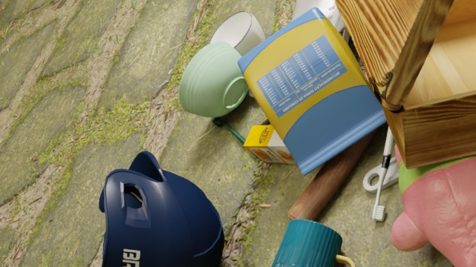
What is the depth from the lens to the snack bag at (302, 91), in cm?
101.9
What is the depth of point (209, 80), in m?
1.232
